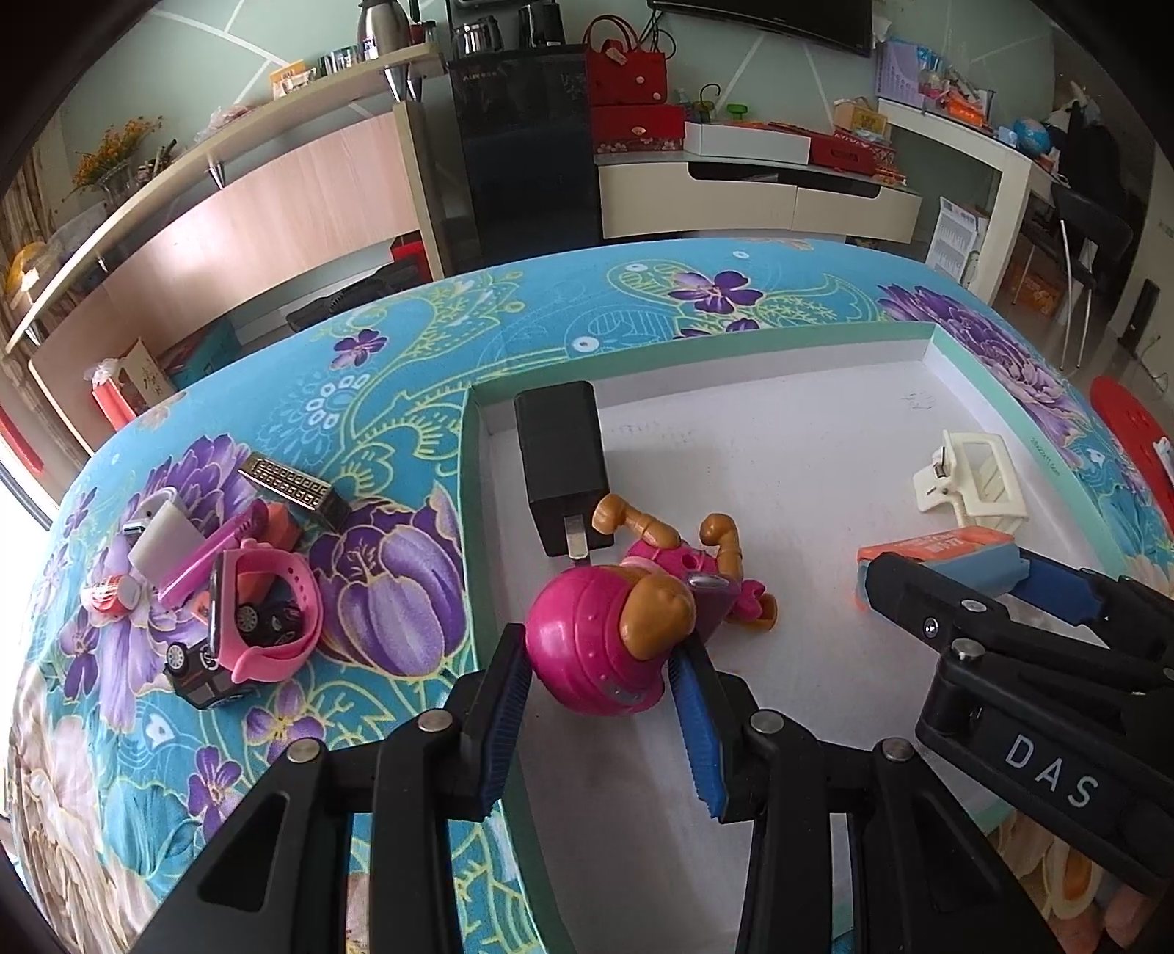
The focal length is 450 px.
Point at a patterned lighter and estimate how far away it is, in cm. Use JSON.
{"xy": [294, 492], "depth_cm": 17.9}
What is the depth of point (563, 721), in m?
0.134
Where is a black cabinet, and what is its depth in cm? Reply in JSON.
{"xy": [529, 147], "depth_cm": 81.7}
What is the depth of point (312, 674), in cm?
14.8
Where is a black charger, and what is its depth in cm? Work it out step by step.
Location: (562, 470)
Edges: (524, 480), (605, 467)
Apparent span = √((605 − 524)² + (480 − 467)²) = 82 px
Actual span ≈ 2.7 cm
Depth = focal length × actual span ÷ apparent span = 450 × 2.7 ÷ 82 = 14.8 cm
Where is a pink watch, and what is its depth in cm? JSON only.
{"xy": [265, 610], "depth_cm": 13.7}
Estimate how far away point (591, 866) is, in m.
0.106
